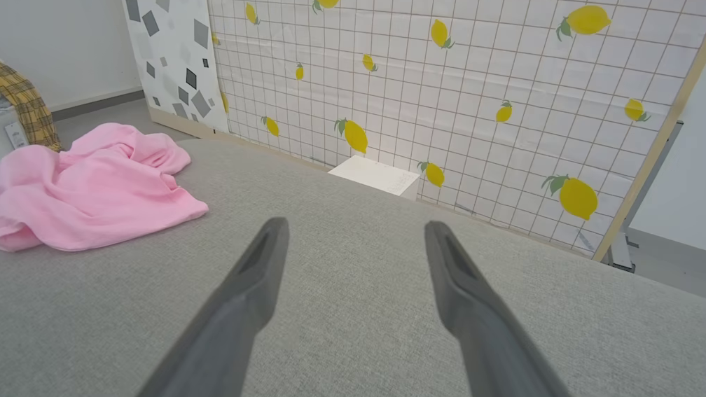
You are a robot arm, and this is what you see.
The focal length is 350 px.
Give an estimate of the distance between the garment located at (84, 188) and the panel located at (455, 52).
73.6 cm.
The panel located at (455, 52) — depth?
77.4 cm.
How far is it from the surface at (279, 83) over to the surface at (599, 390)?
105.2 cm.
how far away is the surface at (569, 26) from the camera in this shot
65.0 cm.
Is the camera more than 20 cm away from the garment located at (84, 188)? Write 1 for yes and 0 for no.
1
